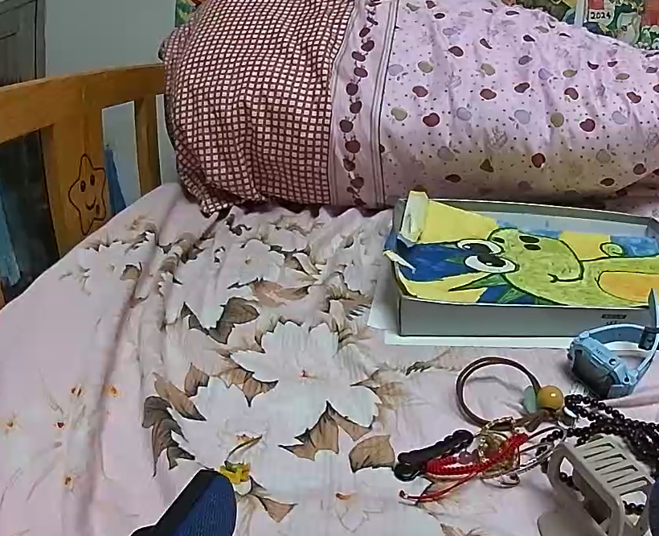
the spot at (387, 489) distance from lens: 0.25 meters.
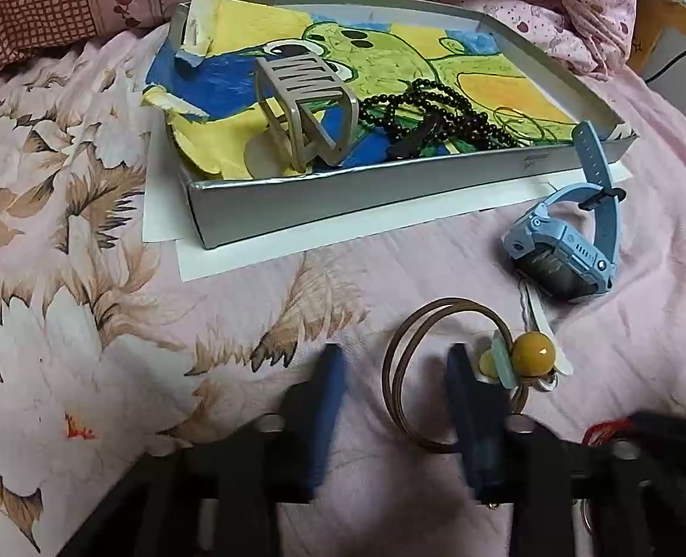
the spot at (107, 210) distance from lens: 0.14 meters.
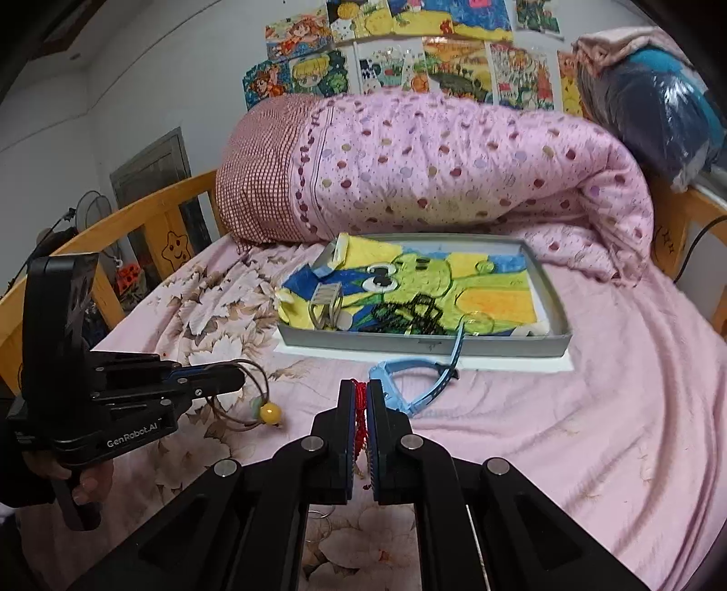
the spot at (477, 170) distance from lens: 0.35 meters.
